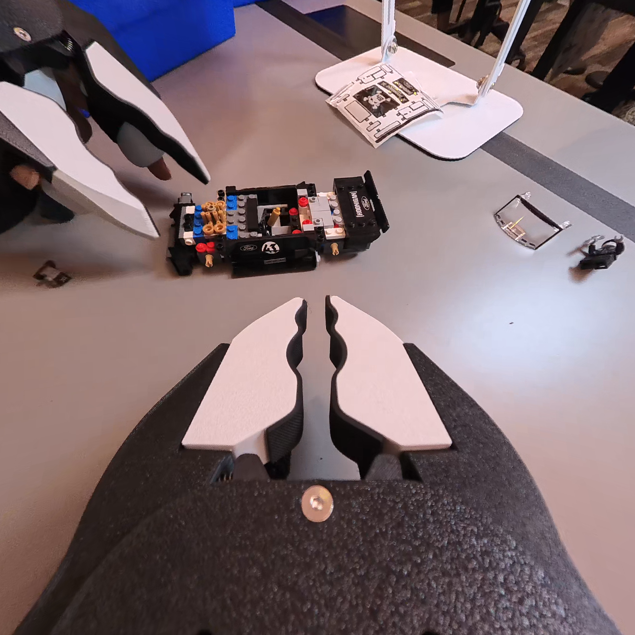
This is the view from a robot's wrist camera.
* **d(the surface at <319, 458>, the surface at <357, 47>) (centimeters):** 53.6
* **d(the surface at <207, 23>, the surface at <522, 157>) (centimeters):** 42.8
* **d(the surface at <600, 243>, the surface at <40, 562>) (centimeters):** 44.0
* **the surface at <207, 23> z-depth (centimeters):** 35.0
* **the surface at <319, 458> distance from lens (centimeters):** 15.4
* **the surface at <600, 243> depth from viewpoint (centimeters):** 23.6
